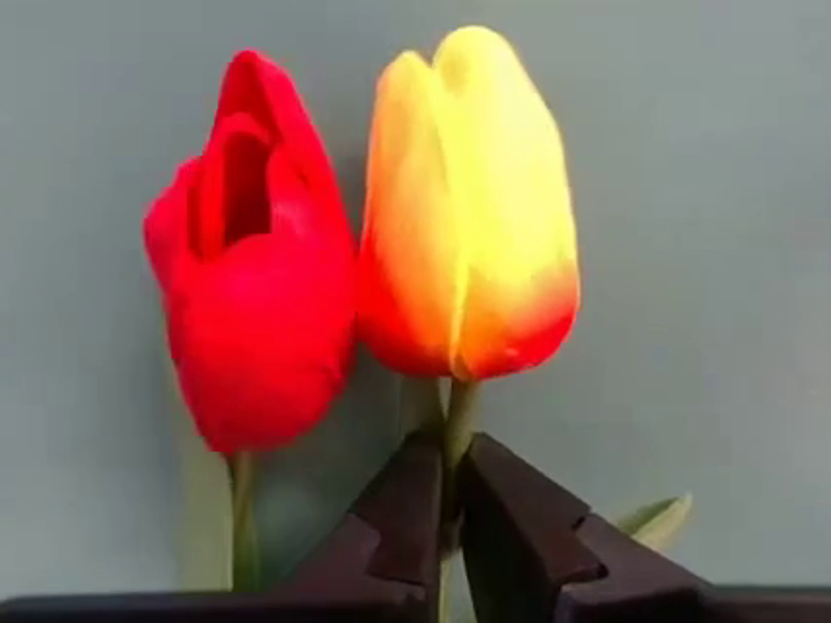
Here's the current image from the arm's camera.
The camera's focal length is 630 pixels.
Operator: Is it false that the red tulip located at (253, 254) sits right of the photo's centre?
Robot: yes
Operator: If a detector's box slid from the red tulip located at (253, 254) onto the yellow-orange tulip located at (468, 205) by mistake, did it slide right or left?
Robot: right
